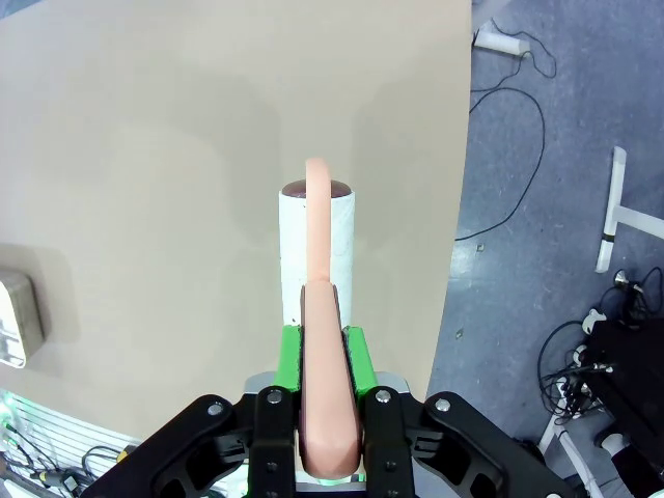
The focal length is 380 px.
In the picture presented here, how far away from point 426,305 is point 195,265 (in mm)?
243

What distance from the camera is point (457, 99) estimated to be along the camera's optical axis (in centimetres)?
32.2

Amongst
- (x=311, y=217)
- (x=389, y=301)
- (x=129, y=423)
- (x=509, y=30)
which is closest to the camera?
(x=311, y=217)

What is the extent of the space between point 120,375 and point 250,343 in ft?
0.643

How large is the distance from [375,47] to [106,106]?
286 mm

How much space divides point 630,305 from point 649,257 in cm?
25.6

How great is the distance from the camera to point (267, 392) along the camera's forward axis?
0.104m

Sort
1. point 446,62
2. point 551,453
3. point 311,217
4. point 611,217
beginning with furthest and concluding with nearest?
1. point 551,453
2. point 611,217
3. point 446,62
4. point 311,217

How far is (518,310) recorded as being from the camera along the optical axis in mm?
1309

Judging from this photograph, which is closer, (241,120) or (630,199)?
(241,120)

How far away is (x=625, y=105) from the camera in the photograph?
106.7cm

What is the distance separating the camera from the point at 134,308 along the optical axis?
1.280 feet

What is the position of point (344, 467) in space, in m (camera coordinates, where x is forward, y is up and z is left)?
(0.093, -0.059, -0.003)

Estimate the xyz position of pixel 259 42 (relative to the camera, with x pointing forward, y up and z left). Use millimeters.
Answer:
(313, 203, 70)

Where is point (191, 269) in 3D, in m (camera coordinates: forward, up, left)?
(0.375, -0.014, 0.148)

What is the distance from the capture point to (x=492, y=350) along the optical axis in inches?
53.42

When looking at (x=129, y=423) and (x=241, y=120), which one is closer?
(x=241, y=120)

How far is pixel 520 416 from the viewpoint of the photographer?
144.3cm

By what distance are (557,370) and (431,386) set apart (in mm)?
584

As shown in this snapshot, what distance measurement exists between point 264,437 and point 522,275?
4.552 ft

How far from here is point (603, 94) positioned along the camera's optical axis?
3.516 feet

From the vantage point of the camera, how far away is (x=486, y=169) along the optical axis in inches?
46.48

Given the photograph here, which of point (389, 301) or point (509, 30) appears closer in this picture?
point (389, 301)
